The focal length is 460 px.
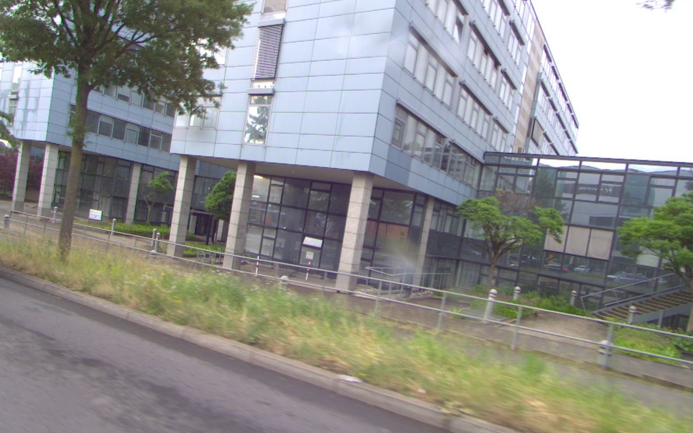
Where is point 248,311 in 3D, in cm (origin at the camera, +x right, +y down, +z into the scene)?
(-151, 140, 688)

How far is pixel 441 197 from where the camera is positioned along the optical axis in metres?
27.2

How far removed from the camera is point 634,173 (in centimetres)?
2798

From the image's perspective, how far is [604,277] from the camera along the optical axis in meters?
28.1

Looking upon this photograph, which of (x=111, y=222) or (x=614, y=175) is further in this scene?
(x=111, y=222)

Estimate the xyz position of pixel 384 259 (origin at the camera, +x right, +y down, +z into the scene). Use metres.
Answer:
(2.65, 2.89, 31.95)

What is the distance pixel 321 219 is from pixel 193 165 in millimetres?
8372

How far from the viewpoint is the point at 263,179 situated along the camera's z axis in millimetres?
31650

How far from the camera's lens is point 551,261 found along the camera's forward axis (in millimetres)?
29761

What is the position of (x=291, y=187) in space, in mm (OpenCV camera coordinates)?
(-3688, -1848, 30358)

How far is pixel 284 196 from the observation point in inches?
1205

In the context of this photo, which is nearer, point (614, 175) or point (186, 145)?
point (186, 145)

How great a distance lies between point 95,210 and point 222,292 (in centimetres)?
4209

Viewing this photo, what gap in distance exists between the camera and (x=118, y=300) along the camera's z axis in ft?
22.7

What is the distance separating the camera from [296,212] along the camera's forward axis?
29.9 meters

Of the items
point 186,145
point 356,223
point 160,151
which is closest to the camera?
point 356,223

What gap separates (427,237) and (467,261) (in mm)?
6848

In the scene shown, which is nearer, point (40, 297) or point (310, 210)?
point (40, 297)

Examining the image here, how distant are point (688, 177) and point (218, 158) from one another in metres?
26.4

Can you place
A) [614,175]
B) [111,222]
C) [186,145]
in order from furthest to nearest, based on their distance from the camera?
[111,222] > [614,175] > [186,145]

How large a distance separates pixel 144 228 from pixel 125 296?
120 ft

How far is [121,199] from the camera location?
42.7 metres

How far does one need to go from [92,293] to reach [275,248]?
23.2m
